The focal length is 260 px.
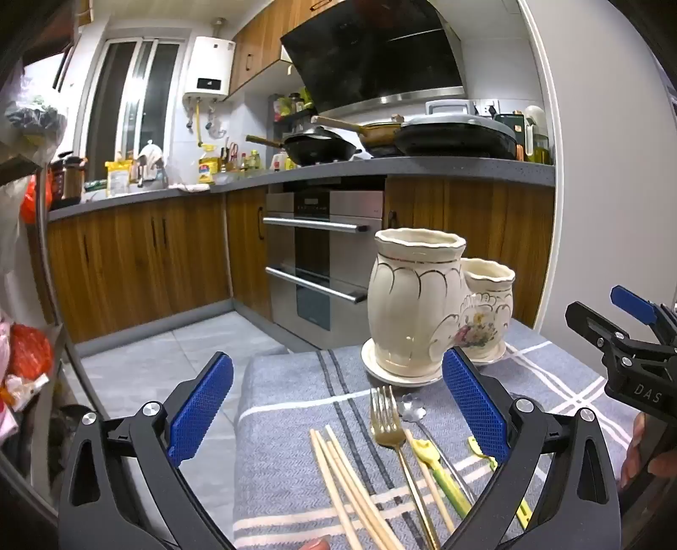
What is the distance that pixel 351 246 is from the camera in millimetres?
792

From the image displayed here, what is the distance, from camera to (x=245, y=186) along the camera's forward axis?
3.659 ft

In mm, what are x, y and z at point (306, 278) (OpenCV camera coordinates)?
(-122, -6, 983)

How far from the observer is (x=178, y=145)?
4.827 feet

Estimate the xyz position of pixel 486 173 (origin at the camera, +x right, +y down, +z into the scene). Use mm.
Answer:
(309, -222, 447)

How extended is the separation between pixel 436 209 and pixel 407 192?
0.293 ft

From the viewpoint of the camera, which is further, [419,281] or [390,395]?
[390,395]

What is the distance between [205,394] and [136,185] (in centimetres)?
184.6

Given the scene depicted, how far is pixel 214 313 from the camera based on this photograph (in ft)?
4.868

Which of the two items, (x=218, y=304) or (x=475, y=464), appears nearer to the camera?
(x=475, y=464)

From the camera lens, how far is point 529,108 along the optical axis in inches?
14.47

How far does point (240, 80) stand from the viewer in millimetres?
1351

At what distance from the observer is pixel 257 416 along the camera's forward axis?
0.209m

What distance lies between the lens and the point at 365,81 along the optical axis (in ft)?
3.435

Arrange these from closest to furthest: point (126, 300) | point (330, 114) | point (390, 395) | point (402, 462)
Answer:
1. point (402, 462)
2. point (390, 395)
3. point (126, 300)
4. point (330, 114)

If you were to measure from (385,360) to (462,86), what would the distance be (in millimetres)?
1169

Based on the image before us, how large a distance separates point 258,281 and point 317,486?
118.9cm

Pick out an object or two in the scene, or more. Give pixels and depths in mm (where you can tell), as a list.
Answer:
- oven (322,258): 893 mm
- clear flower-ended spoon (417,411)
- gold fork (389,423): 205 mm
- cream ceramic double-cup utensil holder (419,305): 208 mm
